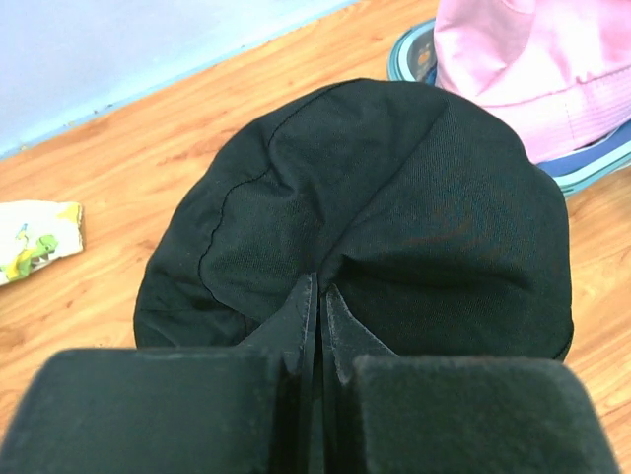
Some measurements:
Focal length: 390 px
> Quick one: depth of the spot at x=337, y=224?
0.158 m.
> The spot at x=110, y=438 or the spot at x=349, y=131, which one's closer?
The spot at x=110, y=438.
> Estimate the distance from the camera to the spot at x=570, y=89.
0.313 m.
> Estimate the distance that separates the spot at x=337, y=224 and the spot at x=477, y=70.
0.245 m.
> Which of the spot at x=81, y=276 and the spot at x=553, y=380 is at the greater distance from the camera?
The spot at x=81, y=276.
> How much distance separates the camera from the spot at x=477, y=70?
0.320 m.
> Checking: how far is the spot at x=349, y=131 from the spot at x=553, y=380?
0.149 m.
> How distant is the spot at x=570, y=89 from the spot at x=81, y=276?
0.554 m.
